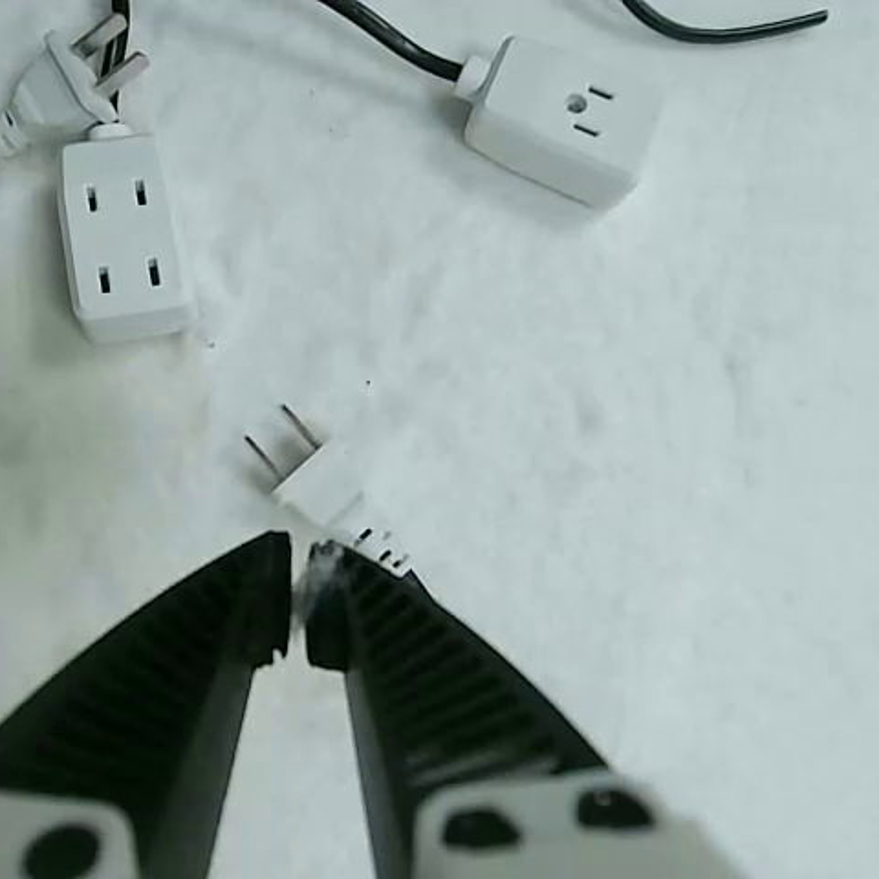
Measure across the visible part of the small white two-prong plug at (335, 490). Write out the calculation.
Physical size ~ 2.1 cm
Edges: (314, 524), (357, 458)
Size in pixels = sqrt((357 - 314)**2 + (524 - 458)**2) = 79 px
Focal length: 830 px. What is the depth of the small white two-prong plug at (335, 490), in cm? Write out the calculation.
Distance from the camera = focal length * physical size / size in pixels = 830 * 2.1 / 79 = 22.1 cm
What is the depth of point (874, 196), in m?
0.25
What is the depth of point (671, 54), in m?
0.25
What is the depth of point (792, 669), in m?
0.22
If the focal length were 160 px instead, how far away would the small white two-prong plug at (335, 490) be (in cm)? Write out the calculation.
Distance from the camera = focal length * physical size / size in pixels = 160 * 2.1 / 79 = 4.3 cm
